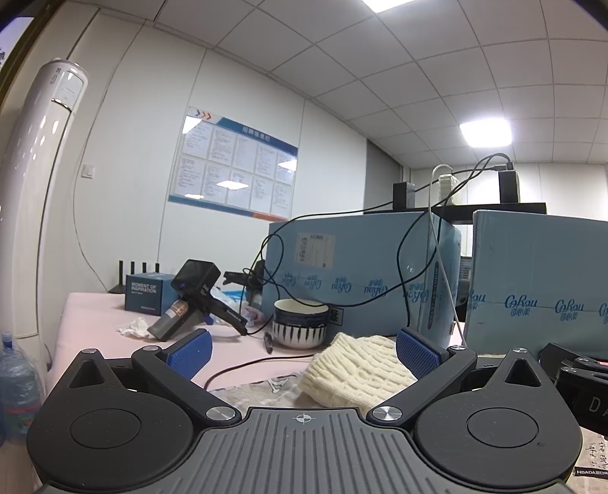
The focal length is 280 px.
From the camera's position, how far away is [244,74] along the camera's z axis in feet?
7.11

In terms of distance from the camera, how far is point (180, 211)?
1.93 metres

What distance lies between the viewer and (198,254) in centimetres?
205.1

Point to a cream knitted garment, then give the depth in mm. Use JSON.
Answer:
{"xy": [357, 369], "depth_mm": 299}

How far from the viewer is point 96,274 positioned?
150.7cm

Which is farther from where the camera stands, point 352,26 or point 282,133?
point 282,133

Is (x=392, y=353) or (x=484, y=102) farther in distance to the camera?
(x=484, y=102)

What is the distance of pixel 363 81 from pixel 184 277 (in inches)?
101.09

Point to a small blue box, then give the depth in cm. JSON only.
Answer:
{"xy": [144, 293], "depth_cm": 61.5}

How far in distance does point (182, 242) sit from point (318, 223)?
163.3 centimetres

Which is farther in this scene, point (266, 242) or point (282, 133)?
point (282, 133)

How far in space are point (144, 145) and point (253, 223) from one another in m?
1.14

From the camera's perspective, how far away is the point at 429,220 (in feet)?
1.40

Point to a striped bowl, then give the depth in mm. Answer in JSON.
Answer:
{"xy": [300, 323], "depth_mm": 517}

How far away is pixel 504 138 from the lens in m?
2.55

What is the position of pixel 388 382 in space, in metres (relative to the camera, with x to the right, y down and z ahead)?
(0.090, 0.135, 0.278)

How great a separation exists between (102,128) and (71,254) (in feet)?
2.94

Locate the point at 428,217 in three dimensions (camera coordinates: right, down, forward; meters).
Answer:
(0.199, -0.068, 0.429)

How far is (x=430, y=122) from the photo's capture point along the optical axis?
2.74 m

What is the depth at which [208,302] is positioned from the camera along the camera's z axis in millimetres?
509
